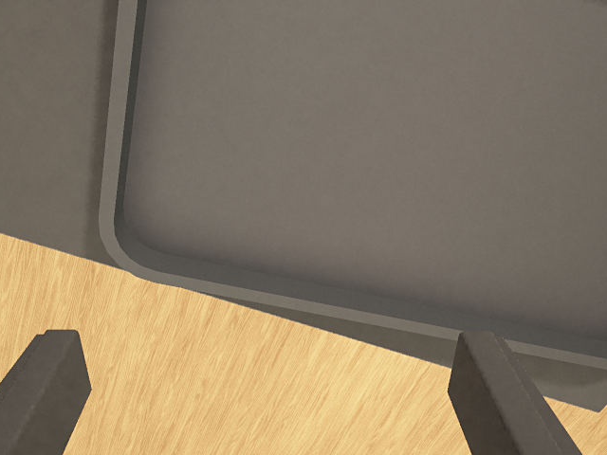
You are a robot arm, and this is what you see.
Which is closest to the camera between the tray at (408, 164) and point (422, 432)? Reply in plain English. The tray at (408, 164), I think.
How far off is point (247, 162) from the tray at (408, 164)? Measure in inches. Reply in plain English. Just about 2.6 inches.
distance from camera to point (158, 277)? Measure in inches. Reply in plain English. About 8.3 inches.
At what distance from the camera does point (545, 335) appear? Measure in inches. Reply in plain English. That's 9.8 inches.
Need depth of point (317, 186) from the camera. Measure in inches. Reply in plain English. It's 8.3 inches away.
